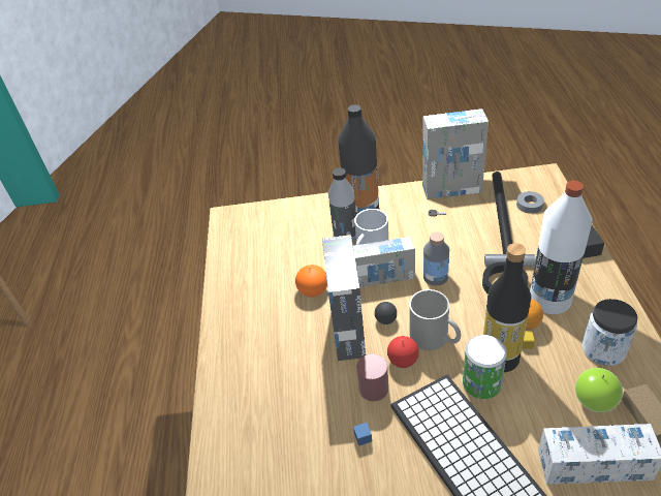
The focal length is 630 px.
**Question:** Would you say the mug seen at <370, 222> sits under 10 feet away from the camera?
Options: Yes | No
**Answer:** Yes

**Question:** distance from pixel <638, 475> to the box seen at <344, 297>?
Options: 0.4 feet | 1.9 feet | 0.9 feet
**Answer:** 1.9 feet

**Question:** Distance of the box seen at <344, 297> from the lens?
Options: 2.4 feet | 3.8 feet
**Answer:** 3.8 feet

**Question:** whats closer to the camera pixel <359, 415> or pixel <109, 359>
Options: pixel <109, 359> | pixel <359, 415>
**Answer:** pixel <359, 415>

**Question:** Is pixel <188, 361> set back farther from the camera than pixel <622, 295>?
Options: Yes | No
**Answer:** Yes

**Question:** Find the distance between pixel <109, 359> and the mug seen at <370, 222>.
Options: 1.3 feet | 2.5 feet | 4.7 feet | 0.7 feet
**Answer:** 4.7 feet

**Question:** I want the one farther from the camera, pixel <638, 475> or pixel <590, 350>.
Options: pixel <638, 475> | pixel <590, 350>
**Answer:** pixel <590, 350>

